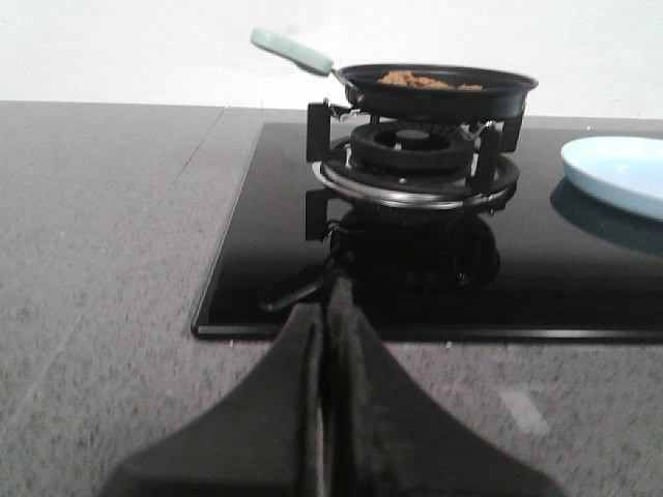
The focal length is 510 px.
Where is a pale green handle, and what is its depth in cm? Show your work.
Location: (312, 61)
Edge pixels: (252, 31), (332, 70)
Apparent span = sqrt((332 - 252)^2 + (70 - 31)^2) = 89 px
Actual span ≈ 6.4 cm
Distance from the camera = focal length * actual span / apparent span = 510 * 6.4 / 89 = 36.7 cm
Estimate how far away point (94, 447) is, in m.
0.188
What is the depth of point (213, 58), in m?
0.679
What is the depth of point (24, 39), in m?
0.657
